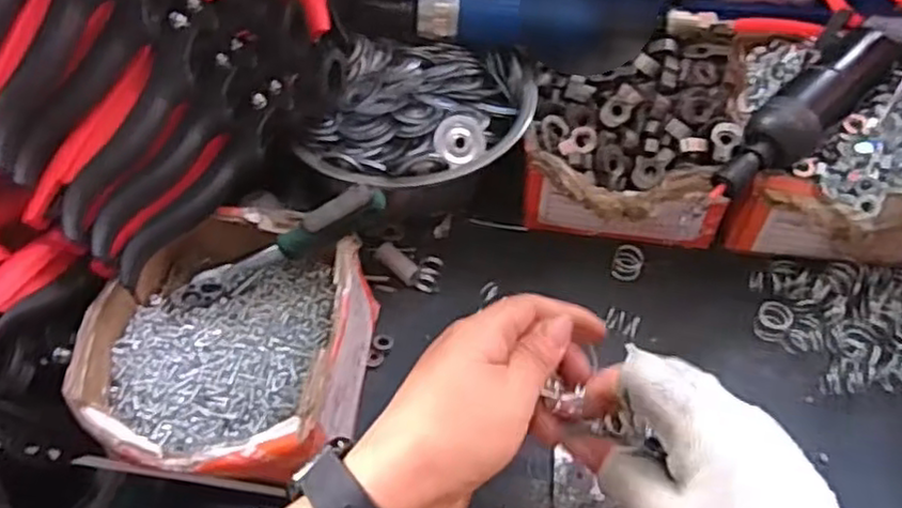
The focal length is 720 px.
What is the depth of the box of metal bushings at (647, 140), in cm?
51.5
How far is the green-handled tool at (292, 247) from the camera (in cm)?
44.5
